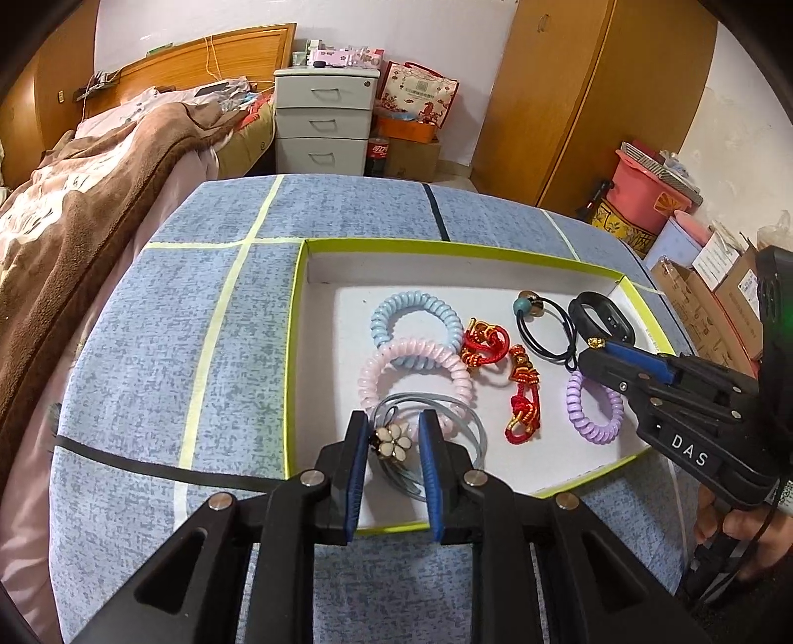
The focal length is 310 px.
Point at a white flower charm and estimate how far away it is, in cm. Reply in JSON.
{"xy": [392, 444], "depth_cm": 11.6}
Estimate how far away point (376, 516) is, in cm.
11.4
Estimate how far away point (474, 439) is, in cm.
14.1
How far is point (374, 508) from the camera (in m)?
0.116
